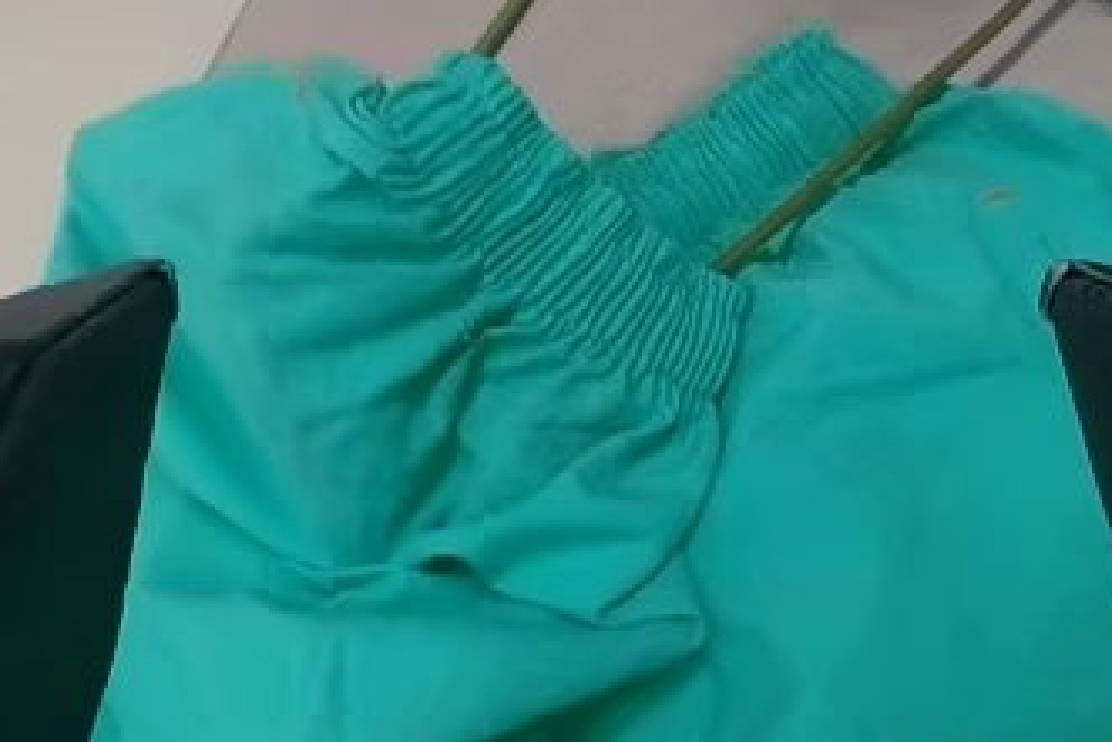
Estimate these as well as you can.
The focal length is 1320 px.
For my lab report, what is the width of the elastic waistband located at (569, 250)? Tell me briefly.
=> 0.031 m wide.
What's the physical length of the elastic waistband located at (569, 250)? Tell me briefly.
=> 0.088 m, roughly.
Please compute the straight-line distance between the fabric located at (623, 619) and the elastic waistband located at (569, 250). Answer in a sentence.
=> I'd say 0.073 m.
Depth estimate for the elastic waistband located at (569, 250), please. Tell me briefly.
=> About 0.265 m from the camera.
